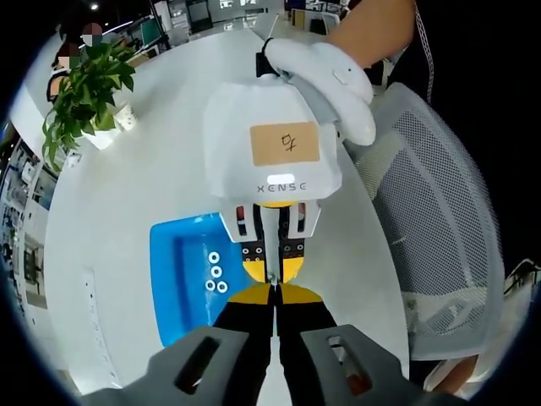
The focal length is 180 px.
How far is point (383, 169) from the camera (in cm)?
26.6
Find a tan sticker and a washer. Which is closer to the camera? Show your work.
Tan sticker: pixel (292, 143), depth ≈ 6.4 cm
Washer: pixel (216, 272), depth ≈ 22.0 cm
Depths: 6.4 < 22.0
Answer: tan sticker
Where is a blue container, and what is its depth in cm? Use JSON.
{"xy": [183, 244], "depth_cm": 23.6}
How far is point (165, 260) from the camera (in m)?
0.205
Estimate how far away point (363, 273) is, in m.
0.213
